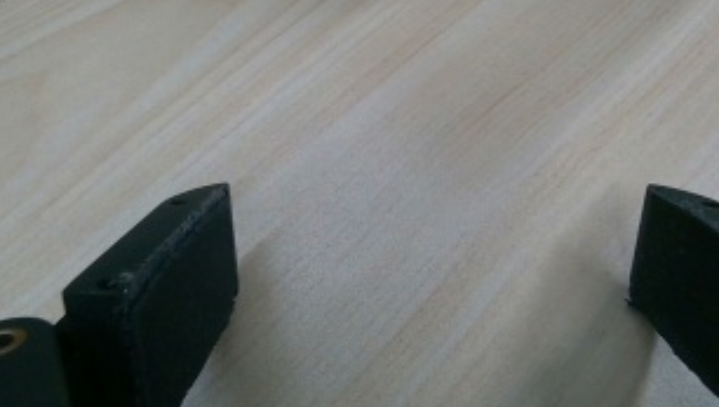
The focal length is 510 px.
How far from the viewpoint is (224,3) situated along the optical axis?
14.0 cm

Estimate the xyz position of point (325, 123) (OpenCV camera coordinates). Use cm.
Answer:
(-0.8, -1.9, 12.1)

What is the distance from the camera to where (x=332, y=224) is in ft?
0.36

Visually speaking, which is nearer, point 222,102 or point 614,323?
point 614,323

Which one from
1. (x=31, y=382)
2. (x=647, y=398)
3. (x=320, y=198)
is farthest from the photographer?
(x=320, y=198)

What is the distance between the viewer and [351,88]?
0.412 feet

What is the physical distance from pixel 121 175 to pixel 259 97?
3.6 cm

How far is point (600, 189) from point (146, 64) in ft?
0.38

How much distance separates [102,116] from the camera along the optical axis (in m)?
0.12

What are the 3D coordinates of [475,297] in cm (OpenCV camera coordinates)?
(2.3, 1.9, 10.2)

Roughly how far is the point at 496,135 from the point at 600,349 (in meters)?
0.05

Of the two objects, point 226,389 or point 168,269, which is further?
point 226,389

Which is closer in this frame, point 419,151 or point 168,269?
point 168,269

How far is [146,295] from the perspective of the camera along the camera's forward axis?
6.5 cm

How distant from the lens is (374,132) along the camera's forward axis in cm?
11.9

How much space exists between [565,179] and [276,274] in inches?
2.61

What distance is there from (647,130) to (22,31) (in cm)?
16.3

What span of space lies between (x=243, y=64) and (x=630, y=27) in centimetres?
10.3

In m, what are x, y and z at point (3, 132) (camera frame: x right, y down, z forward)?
(-0.085, -0.017, 0.125)

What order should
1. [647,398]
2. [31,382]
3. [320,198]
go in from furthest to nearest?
[320,198], [647,398], [31,382]

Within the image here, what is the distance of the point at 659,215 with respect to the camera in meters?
0.07

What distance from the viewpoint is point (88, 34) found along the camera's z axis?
13.7 centimetres

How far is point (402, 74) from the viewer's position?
0.13 m
